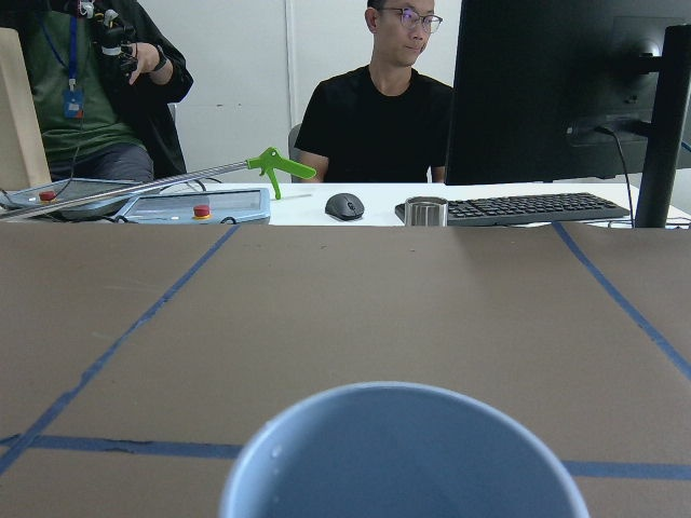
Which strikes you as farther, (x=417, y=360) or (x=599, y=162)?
(x=599, y=162)

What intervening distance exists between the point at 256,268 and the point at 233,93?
212.3 centimetres

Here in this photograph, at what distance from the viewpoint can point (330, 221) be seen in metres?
1.001

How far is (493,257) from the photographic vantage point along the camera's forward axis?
1.736 ft

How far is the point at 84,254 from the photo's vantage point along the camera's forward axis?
1.839 ft

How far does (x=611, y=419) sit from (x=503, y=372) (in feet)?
0.224

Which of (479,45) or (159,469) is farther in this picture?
(479,45)

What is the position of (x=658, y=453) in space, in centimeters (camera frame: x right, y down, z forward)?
(16.4, 10.4, 26.2)

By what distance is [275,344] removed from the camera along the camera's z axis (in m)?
0.373

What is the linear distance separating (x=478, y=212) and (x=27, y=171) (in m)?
1.145

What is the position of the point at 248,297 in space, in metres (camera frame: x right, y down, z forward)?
(-0.088, 0.036, 0.450)

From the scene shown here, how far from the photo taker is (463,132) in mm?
653

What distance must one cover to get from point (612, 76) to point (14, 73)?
1.342m

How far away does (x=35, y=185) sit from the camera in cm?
132.2

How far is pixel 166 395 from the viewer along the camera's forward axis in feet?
1.041

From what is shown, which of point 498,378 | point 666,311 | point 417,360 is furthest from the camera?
point 666,311

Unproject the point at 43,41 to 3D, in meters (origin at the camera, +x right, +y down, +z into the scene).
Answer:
(-0.911, -0.649, 1.493)

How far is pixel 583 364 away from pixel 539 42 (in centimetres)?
45.6

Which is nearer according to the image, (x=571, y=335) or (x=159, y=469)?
(x=159, y=469)

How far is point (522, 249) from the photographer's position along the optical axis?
551 mm

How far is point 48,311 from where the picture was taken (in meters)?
0.431

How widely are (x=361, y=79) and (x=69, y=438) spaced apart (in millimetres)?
1336

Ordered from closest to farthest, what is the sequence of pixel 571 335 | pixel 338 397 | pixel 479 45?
pixel 338 397, pixel 571 335, pixel 479 45
